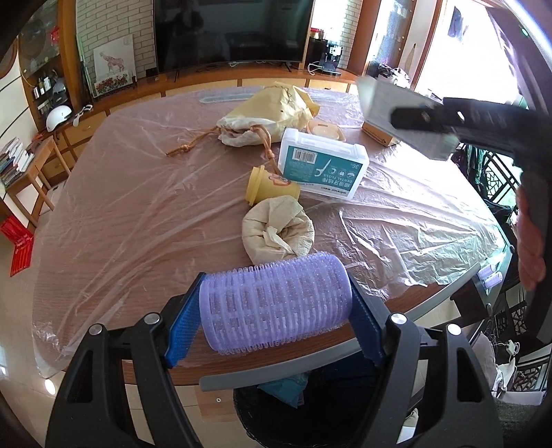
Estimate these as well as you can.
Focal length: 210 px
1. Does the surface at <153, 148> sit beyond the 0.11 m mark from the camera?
yes
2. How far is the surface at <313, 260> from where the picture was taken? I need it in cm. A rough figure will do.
I'd say 10 cm.
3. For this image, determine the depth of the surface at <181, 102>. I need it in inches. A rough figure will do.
Estimated at 12 in.
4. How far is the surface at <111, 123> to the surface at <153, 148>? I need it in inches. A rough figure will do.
I'd say 7 in.
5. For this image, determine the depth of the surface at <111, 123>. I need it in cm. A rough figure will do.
The surface at <111, 123> sits about 27 cm away.
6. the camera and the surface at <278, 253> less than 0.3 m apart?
yes
